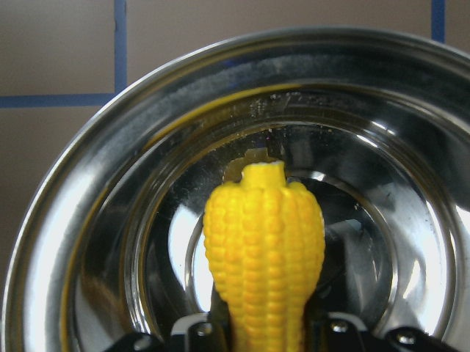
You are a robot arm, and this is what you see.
### Fingertips: closer than 4 inches to the corn?
Yep.

